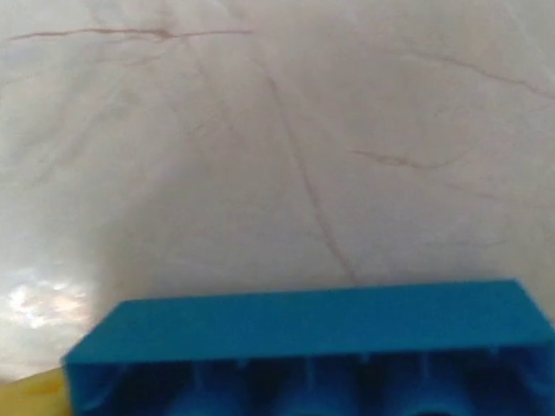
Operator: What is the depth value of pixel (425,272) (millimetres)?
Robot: The camera is 89 mm from pixel (425,272).
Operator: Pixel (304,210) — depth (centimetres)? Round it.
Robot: Somewhere near 9 cm.
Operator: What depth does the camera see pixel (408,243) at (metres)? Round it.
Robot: It's roughly 0.09 m from the lens.
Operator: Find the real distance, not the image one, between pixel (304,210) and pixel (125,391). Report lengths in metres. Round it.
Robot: Best guess: 0.04 m.
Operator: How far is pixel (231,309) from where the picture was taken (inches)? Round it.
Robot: 3 in or so.
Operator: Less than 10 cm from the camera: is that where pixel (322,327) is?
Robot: Yes
